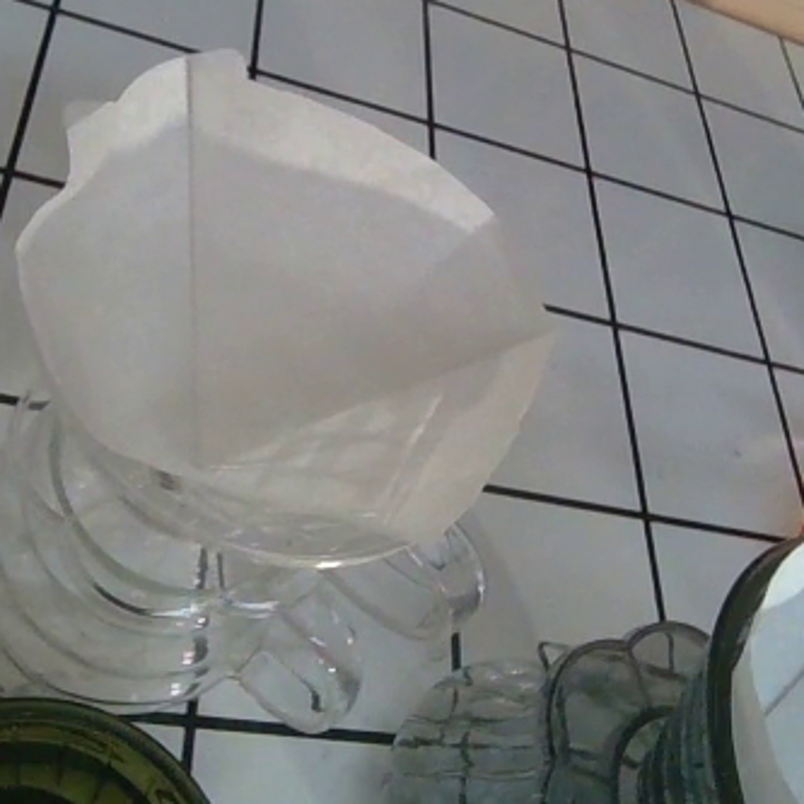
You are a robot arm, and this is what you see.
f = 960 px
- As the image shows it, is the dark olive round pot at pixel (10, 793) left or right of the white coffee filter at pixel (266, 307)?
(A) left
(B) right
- (A)
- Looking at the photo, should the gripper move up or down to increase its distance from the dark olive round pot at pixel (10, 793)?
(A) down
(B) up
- (B)
